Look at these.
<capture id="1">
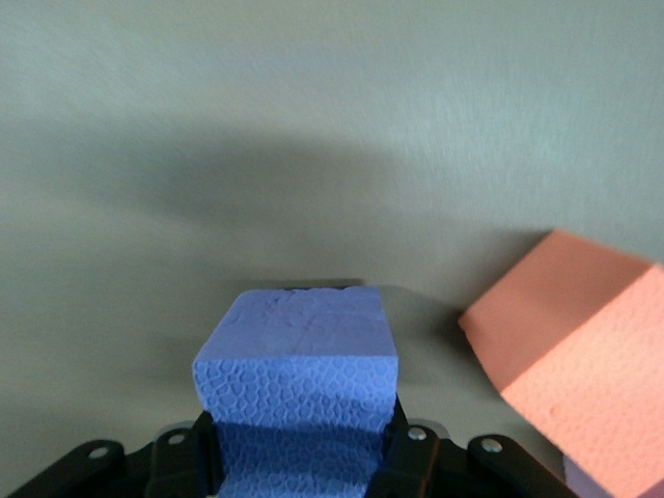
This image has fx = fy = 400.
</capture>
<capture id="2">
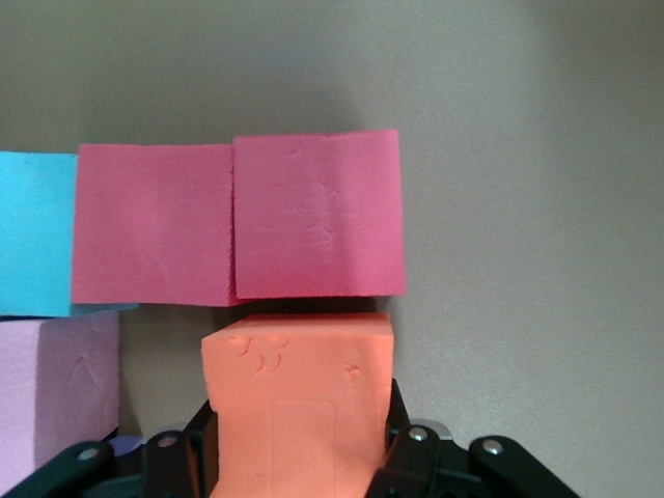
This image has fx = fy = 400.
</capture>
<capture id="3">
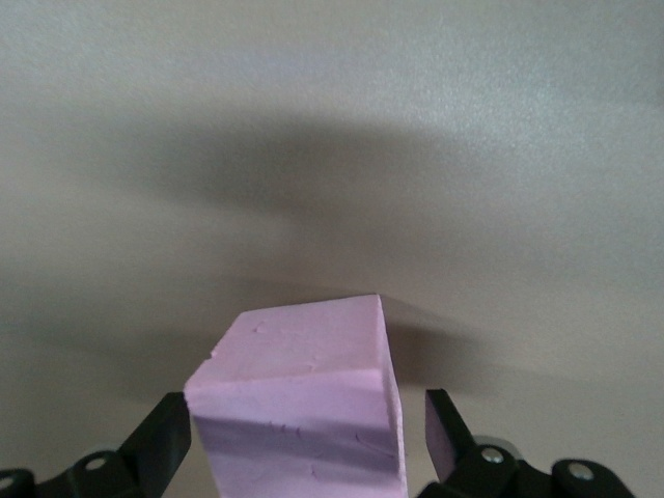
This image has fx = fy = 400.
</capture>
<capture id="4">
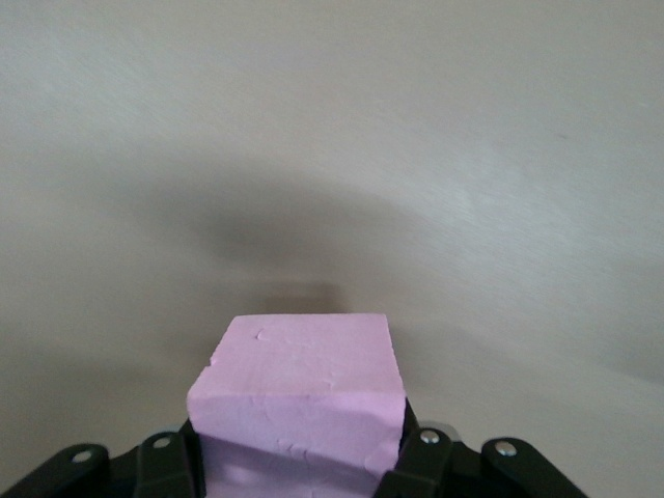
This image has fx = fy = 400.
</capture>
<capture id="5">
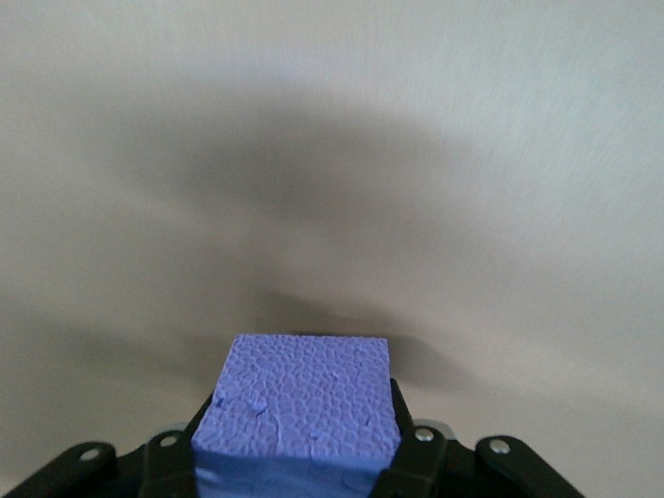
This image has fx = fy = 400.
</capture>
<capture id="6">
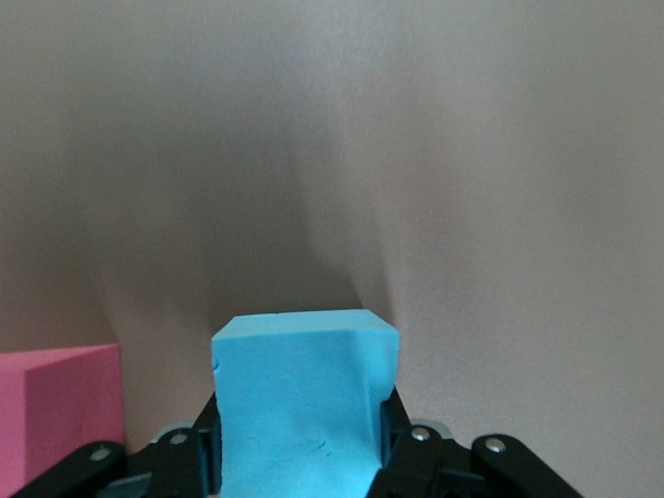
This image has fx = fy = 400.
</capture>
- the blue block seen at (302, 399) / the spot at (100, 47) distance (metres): 0.21
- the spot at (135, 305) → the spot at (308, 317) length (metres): 0.09
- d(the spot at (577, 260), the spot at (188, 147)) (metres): 0.21
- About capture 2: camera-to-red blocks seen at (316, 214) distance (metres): 0.14
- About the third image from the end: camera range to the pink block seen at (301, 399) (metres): 0.11
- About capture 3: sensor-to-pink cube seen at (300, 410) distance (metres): 0.12
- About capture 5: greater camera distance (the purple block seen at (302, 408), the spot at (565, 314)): spot at (565, 314)
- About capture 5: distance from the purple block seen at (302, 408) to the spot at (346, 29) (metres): 0.13
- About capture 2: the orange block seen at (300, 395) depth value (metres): 0.13
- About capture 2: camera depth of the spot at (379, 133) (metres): 0.14
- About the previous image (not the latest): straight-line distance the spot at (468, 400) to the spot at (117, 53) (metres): 0.21
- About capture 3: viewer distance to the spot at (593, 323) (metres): 0.16
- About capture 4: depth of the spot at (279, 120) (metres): 0.22
